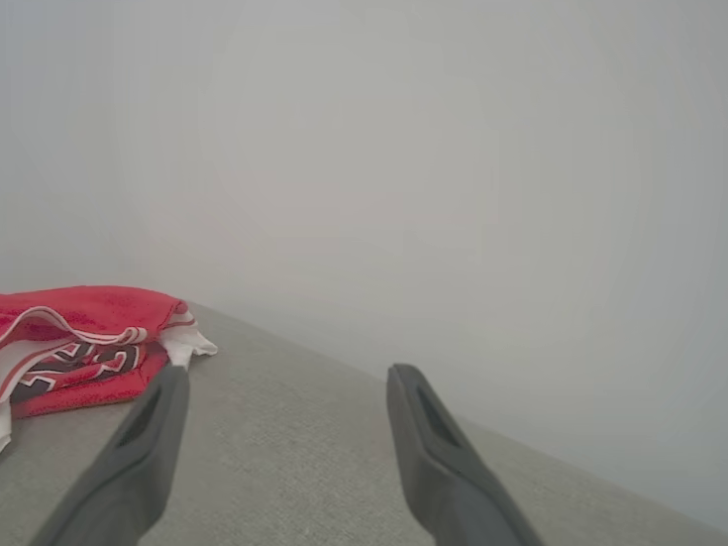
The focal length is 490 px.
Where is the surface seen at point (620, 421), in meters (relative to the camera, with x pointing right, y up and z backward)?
(0.239, -0.141, -0.503)

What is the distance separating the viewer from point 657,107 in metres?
0.434

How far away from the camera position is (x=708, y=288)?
0.448 meters

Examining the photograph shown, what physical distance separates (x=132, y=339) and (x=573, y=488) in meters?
0.334

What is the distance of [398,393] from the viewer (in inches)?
3.95

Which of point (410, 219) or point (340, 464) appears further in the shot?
point (410, 219)

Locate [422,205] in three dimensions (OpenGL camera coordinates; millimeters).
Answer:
(59, 71, -544)

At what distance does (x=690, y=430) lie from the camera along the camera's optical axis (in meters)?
0.478

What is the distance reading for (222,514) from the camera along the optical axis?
0.259 metres

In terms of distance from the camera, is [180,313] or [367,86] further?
[367,86]

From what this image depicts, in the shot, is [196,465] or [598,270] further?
[598,270]

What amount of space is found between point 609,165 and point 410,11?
0.233 m

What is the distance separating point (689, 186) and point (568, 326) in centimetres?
15.3

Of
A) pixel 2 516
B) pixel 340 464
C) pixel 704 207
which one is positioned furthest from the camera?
pixel 704 207

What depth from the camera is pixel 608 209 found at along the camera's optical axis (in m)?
0.468

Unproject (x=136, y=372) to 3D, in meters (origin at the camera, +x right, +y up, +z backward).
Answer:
(-0.175, -0.077, -0.354)

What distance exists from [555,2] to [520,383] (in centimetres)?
35.4

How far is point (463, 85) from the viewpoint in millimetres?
494

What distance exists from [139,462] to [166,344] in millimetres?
350

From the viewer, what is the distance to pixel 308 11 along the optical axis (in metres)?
0.541

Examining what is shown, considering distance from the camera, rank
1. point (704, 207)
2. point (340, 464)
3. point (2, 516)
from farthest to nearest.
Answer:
point (704, 207)
point (340, 464)
point (2, 516)

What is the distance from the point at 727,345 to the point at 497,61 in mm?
308

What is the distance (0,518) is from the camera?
229 millimetres
